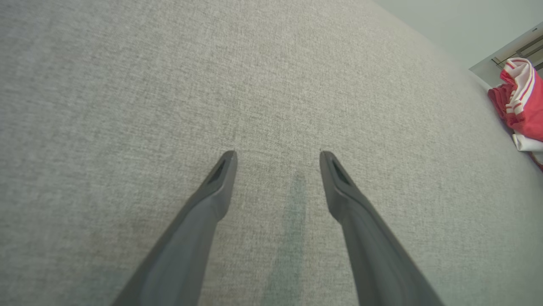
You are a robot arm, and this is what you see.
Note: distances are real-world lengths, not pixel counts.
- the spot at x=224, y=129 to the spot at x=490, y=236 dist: 10 in.
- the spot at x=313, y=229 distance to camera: 4 in.
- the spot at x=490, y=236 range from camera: 7 in.
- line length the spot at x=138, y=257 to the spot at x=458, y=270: 9 in.
